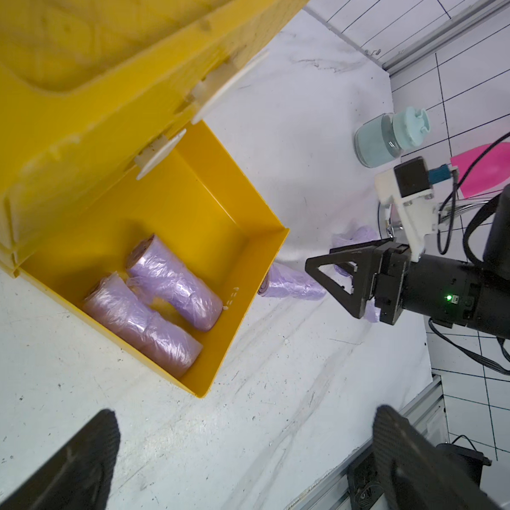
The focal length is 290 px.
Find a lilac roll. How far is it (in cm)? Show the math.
Location: (112, 305)
Opposite edges: (95, 287), (189, 367)
Size in pixels = √((189 − 95)² + (367 − 287)²) = 123 px
Real size ≈ 10.3 cm
Distance from the camera = focal length × real size / size in pixels = 290 × 10.3 / 123 = 24.3 cm
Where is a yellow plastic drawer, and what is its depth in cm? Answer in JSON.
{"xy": [8, 103], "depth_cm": 4.5}
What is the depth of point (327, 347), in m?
0.44
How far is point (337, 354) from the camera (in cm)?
44.9
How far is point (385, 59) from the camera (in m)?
0.69
